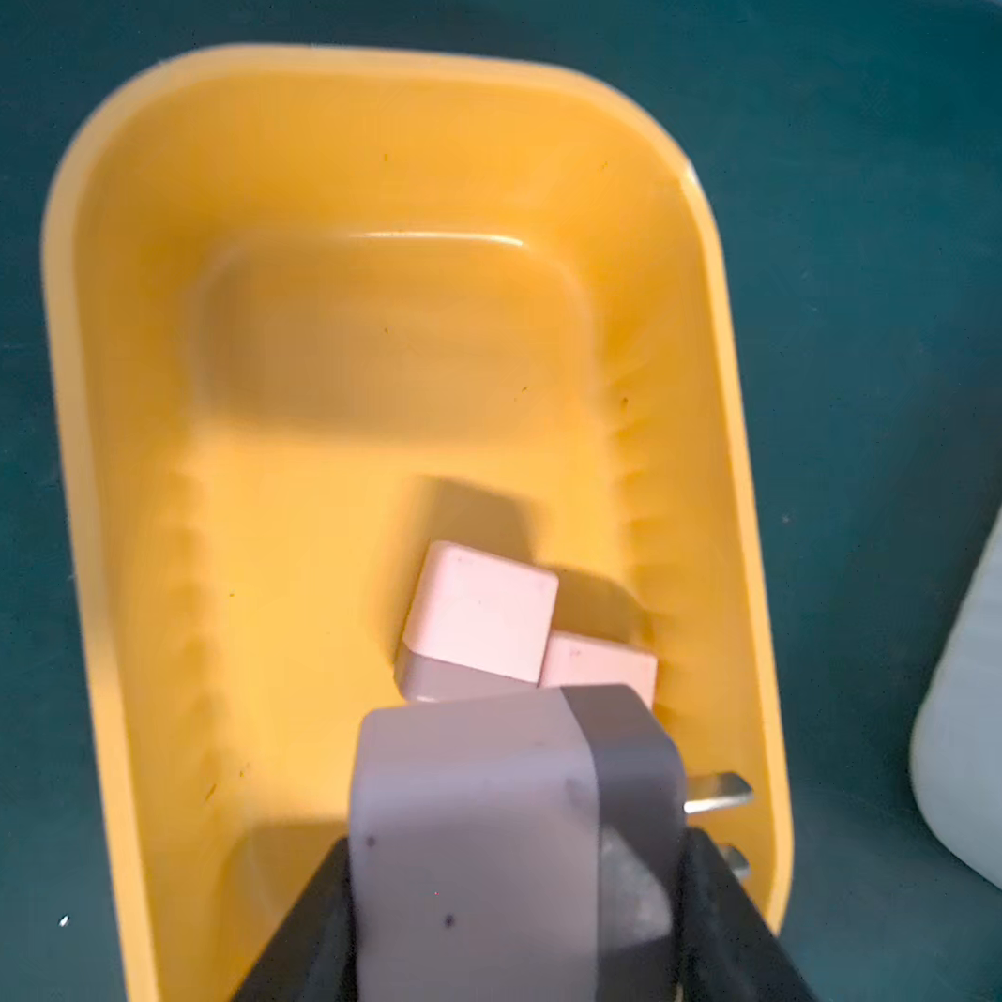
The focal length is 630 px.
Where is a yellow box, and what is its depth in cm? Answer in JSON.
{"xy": [388, 308], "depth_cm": 20.8}
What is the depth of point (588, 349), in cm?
22.6
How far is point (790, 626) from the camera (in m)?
0.25
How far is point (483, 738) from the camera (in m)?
0.08
